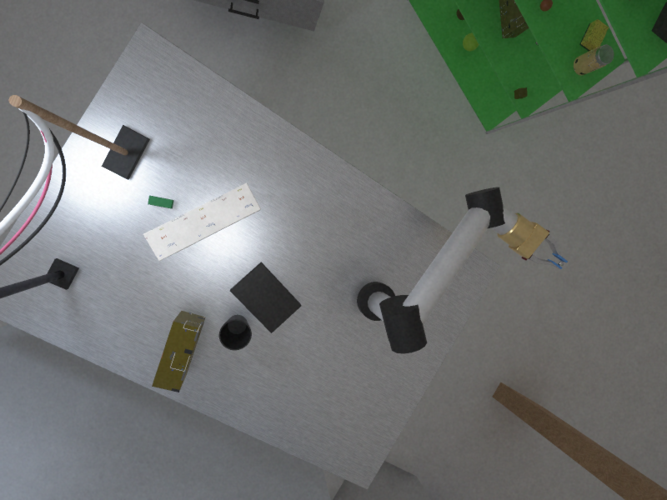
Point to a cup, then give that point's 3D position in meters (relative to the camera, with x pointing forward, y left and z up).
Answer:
(235, 333), at (1.001, 0.255, -0.218)

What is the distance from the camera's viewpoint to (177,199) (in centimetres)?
94.7

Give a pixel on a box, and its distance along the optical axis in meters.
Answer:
(202,222), 0.706 meters

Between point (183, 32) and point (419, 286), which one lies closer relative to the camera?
point (419, 286)

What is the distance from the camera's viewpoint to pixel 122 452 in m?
0.965

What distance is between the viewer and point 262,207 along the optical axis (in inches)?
38.94

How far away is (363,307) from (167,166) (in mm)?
609

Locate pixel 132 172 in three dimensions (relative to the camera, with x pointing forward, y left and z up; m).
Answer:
(0.916, 0.479, 0.186)

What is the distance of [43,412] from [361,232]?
910 millimetres

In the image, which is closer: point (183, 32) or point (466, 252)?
point (466, 252)

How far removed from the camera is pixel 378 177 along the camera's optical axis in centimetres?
190.2

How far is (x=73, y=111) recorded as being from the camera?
1616mm

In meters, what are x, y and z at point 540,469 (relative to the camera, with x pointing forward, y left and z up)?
(2.257, -1.215, -1.289)

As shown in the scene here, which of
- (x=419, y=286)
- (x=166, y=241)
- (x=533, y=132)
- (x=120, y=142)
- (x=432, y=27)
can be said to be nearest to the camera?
(x=166, y=241)

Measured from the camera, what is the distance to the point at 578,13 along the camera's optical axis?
1.432m

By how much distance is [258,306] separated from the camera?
0.986 meters

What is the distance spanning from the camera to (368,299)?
102.8cm

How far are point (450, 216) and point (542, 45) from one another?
2.740ft

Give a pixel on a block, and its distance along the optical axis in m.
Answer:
(160,202), 0.925 m

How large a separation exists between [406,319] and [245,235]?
0.462 metres
